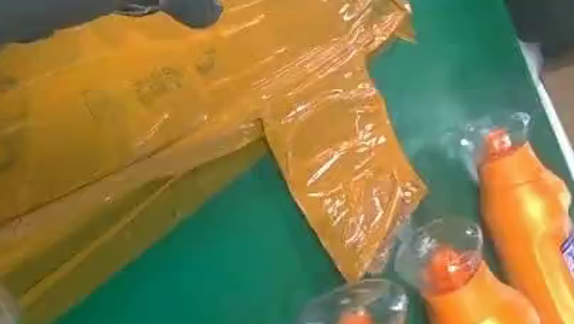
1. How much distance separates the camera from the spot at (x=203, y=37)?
0.339 m
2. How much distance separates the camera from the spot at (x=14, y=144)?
0.251 m
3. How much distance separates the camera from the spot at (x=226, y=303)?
0.321 m
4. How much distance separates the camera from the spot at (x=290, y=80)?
0.387 m
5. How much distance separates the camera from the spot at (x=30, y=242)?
0.251 m
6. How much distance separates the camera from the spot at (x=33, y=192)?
0.253 m
